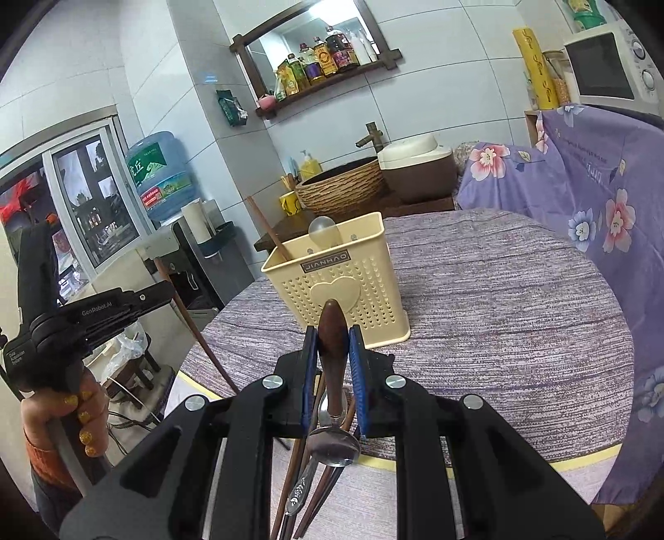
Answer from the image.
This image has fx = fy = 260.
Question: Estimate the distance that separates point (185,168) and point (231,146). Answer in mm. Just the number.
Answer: 242

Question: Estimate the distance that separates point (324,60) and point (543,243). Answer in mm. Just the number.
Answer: 1100

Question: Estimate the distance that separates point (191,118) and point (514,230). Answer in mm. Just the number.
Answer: 1229

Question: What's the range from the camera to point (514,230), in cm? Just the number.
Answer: 39.6

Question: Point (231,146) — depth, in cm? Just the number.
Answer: 97.7

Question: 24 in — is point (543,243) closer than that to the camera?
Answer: Yep

